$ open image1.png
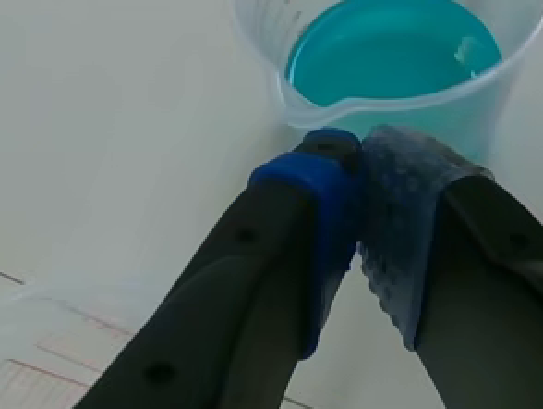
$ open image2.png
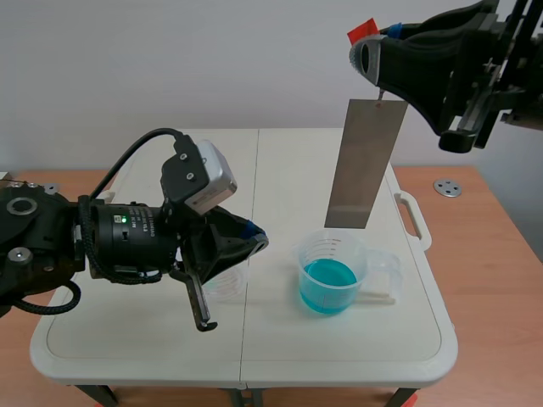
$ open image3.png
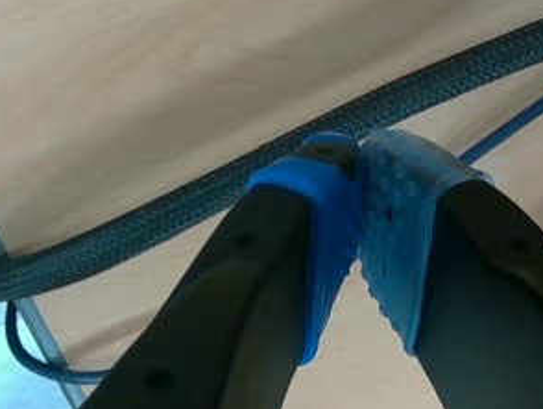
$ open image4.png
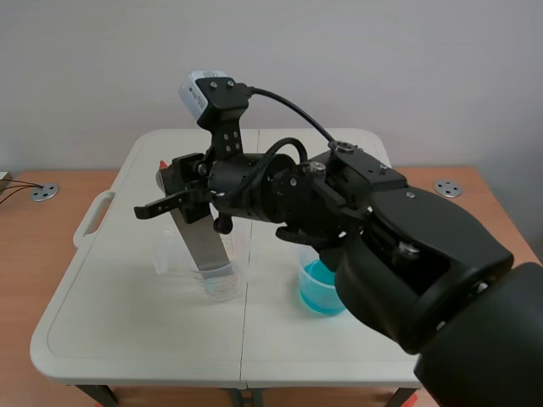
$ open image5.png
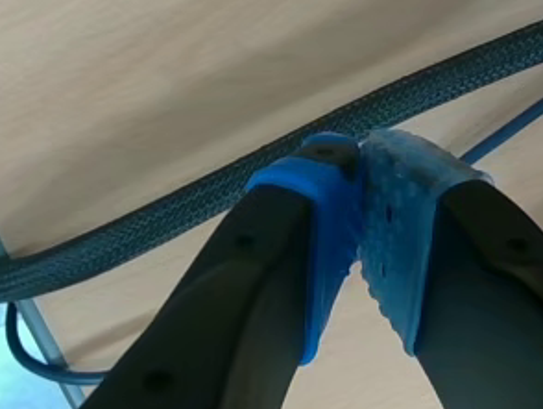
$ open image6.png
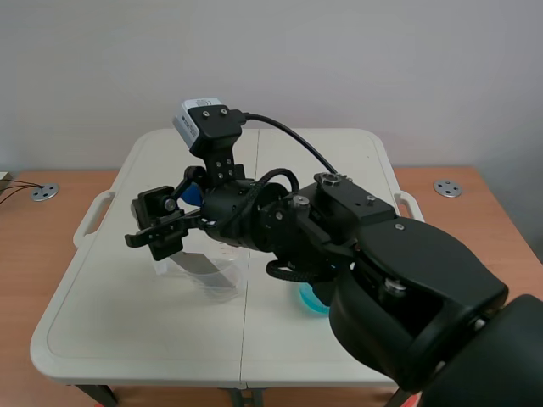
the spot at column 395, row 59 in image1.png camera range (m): 0.268
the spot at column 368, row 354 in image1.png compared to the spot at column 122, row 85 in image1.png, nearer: spot at column 368, row 354 in image1.png
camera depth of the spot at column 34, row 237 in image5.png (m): 0.280
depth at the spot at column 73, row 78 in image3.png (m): 0.259
